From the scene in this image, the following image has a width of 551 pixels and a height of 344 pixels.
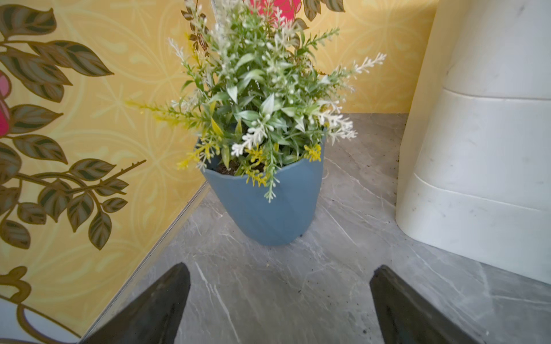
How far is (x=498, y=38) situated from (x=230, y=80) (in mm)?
155

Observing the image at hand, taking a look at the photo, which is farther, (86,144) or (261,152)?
(86,144)

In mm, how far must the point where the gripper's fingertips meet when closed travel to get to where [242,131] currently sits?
89

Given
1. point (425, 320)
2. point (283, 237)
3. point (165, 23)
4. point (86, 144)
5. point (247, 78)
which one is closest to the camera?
point (425, 320)

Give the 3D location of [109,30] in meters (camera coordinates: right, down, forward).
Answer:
(-0.229, -0.175, 0.262)

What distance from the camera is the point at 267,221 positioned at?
18.7 cm

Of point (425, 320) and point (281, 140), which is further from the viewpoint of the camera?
point (281, 140)

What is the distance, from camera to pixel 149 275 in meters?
0.238

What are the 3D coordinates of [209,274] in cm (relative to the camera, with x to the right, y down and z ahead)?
(-7.8, 11.6, 22.1)

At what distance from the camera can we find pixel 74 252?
9.55 inches

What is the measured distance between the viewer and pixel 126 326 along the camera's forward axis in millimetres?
62

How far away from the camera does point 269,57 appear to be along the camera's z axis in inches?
4.62

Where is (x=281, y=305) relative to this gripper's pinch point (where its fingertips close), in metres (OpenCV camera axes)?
(0.004, 0.077, 0.093)

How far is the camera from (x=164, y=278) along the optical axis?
8.2cm

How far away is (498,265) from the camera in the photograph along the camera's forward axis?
18.4 centimetres

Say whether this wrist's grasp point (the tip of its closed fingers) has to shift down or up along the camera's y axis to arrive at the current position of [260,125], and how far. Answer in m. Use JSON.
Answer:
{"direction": "up", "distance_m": 0.075}

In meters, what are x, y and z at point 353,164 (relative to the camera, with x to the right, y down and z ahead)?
(0.131, -0.005, 0.326)

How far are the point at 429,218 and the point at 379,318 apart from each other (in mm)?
147

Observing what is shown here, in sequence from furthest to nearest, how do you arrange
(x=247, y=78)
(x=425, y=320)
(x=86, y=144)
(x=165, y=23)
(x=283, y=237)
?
1. (x=165, y=23)
2. (x=86, y=144)
3. (x=283, y=237)
4. (x=247, y=78)
5. (x=425, y=320)

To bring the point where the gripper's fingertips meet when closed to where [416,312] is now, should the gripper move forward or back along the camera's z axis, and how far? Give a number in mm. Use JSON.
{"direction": "back", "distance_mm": 28}

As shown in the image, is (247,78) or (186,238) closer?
(247,78)

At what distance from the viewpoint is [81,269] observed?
0.248 meters

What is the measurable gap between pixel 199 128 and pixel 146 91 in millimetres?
245

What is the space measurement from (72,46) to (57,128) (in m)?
0.095

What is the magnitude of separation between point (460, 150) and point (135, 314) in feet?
0.693

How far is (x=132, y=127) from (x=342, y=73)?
0.306m

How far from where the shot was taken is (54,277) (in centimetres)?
22.9
